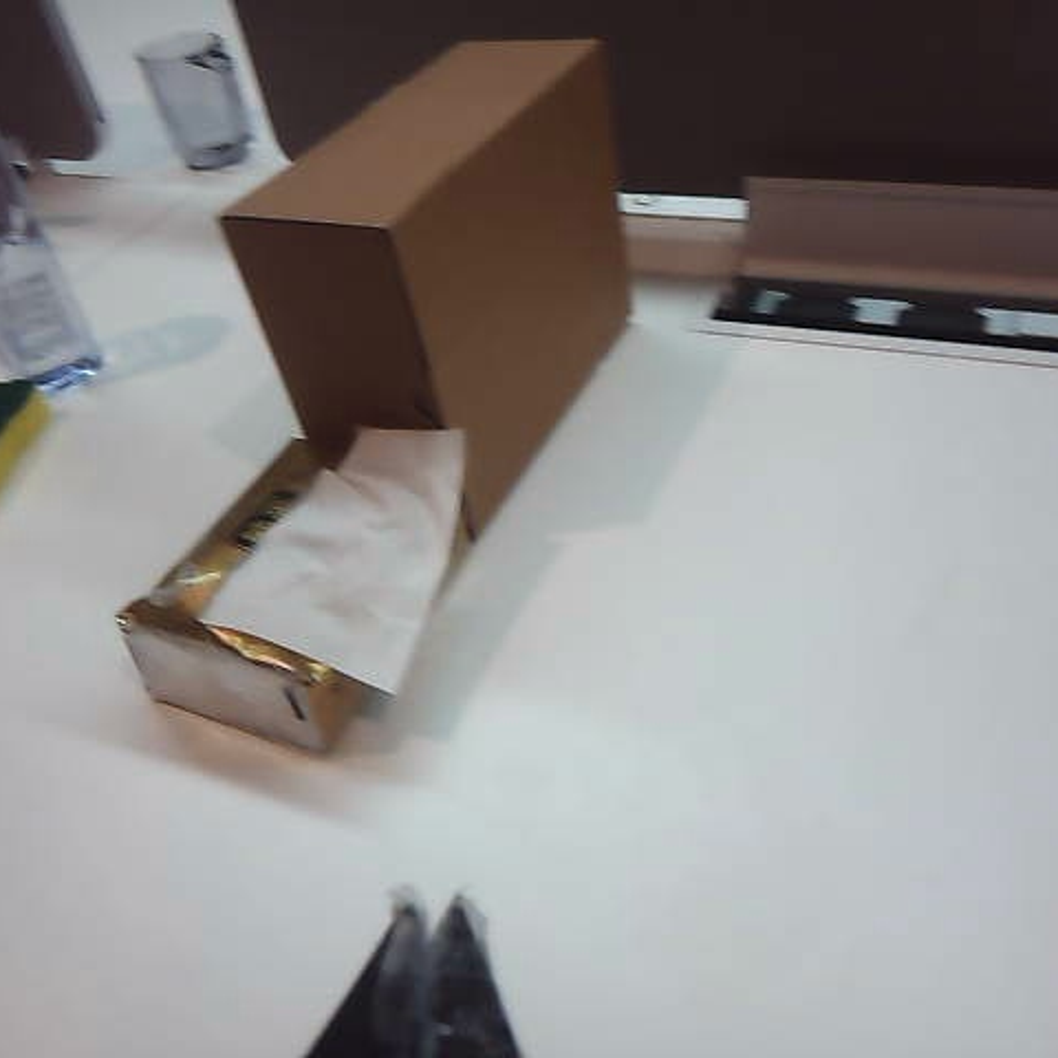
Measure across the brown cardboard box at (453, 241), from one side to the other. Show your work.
True span ≈ 18.9 cm
Edge pixels: (361, 115), (568, 400)
Span in the image = sqrt((568 - 361)^2 + (400 - 115)^2) = 352 px
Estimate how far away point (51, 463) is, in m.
0.62
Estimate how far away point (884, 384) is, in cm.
58.6
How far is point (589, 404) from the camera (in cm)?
60.5
